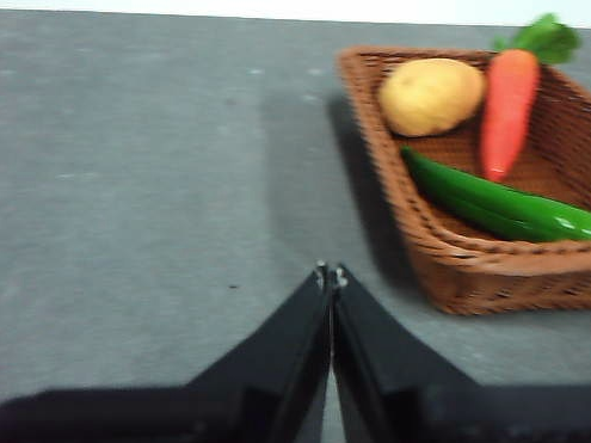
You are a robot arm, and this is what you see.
Would the NumPy slice img[:, :img.shape[1] // 2] include the part of the brown wicker basket located at column 586, row 159?
no
Treated as a south-up map, would the glossy dark green pepper located at column 515, row 214 lie to the north of the yellow potato?
yes
